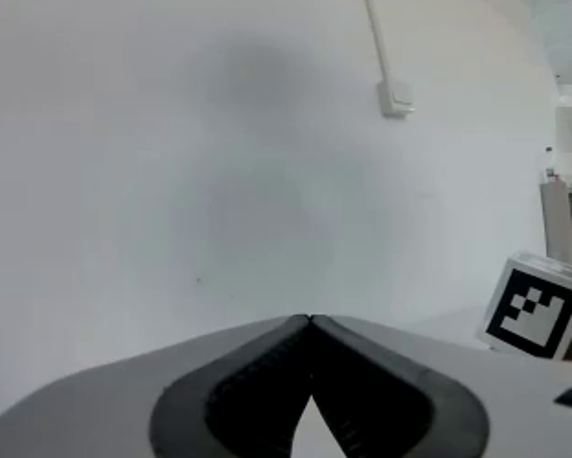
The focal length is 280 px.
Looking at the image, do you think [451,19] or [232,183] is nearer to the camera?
[232,183]

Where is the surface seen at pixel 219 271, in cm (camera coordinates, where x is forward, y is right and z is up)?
(52.1, -12.3, -8.0)

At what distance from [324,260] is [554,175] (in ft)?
4.248

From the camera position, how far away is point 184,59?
481mm

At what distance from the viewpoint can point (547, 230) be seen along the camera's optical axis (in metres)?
1.021

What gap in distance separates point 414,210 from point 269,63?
0.521 m

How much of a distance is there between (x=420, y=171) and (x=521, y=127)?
84.7cm

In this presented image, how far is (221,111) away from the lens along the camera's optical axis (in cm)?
51.2

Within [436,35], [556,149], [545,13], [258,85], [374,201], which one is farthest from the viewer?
[545,13]

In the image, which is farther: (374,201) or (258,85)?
(374,201)

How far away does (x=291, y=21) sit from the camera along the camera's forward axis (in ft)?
1.831

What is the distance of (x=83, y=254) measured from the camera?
1.434ft

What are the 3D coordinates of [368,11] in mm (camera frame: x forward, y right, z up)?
(645, 240, 641)

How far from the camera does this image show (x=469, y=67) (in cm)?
83.1

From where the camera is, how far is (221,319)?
52.4 centimetres

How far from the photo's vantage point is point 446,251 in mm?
740

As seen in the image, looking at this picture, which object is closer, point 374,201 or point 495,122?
point 374,201

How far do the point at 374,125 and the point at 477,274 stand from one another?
23.78 inches

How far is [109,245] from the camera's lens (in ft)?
1.486

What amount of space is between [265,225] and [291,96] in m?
0.287

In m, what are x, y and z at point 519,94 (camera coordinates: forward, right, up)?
(1.014, 1.183, 0.640)

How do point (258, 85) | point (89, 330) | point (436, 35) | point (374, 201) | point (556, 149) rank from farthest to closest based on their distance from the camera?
point (556, 149) → point (436, 35) → point (374, 201) → point (258, 85) → point (89, 330)

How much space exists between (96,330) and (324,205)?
1.643 feet
